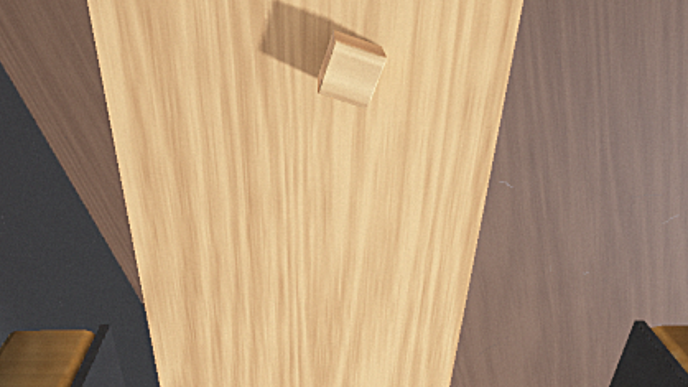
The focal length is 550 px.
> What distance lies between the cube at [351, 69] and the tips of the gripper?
20.7 cm
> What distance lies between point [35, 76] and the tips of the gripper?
28.4 cm
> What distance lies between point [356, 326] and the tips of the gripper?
30.0 cm
